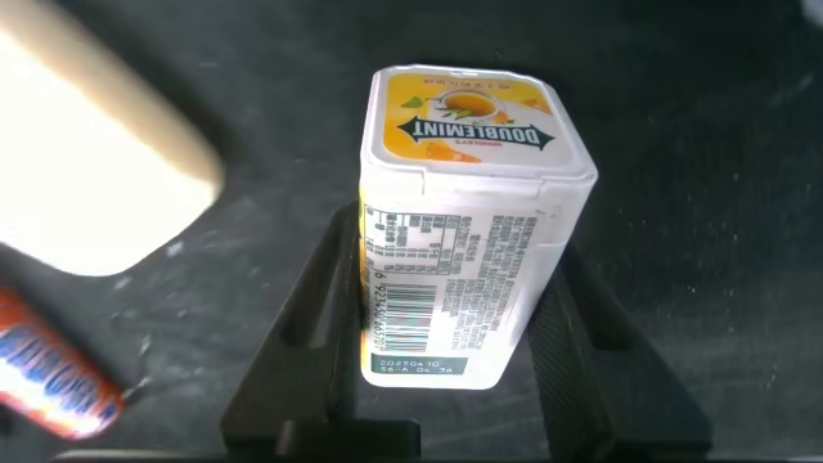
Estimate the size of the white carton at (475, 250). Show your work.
Real size ≈ 9.6 cm
Edges: (471, 387), (481, 70)
Apparent size = √((481 - 471)² + (387 - 70)²) = 317 px
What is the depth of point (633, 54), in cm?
10.1
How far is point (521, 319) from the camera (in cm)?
11.3
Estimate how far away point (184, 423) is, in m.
0.259
